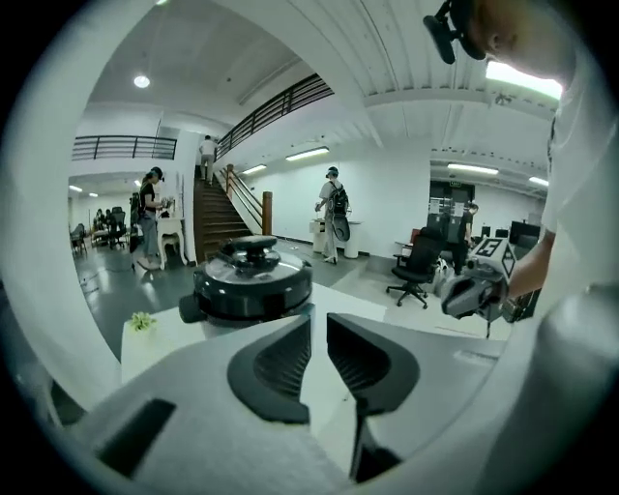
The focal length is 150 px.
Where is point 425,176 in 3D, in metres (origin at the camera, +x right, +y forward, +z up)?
(2.132, 2.251, 1.331)

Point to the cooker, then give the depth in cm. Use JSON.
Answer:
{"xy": [250, 281], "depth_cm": 21.0}

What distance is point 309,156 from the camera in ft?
11.81

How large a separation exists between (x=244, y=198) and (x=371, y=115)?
361.7 cm

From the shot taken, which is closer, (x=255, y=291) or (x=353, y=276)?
(x=255, y=291)

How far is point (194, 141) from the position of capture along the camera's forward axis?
1589mm

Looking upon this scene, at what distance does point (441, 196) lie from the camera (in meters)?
3.82

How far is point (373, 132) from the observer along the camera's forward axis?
2086mm

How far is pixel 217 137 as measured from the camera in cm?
452.2

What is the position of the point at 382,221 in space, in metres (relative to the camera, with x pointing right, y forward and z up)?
(1.423, 2.852, 0.494)

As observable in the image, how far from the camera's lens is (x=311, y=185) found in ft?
12.12

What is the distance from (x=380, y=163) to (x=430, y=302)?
108.36 inches

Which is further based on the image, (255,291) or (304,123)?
(304,123)

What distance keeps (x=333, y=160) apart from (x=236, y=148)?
113.49 inches

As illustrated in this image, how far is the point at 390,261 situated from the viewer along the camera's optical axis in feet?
9.25

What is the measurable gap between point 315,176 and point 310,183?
223 mm

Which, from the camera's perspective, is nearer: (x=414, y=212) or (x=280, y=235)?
(x=414, y=212)

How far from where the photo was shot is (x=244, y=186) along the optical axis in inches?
135.62
